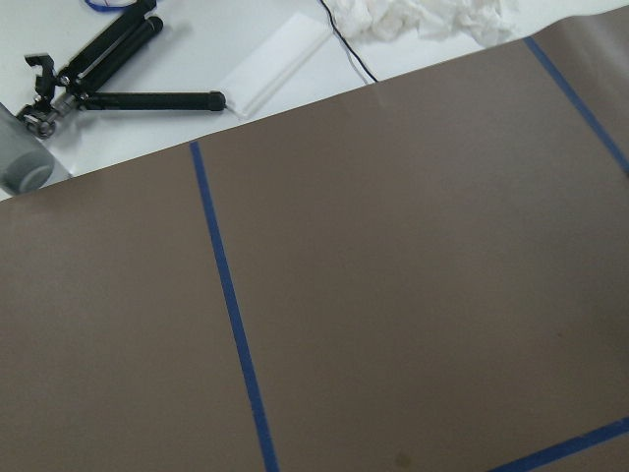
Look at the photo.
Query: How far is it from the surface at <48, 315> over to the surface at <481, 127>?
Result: 18.5 inches
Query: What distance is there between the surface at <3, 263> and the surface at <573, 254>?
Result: 21.7 inches
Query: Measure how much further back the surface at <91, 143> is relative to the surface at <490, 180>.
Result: 7.7 inches
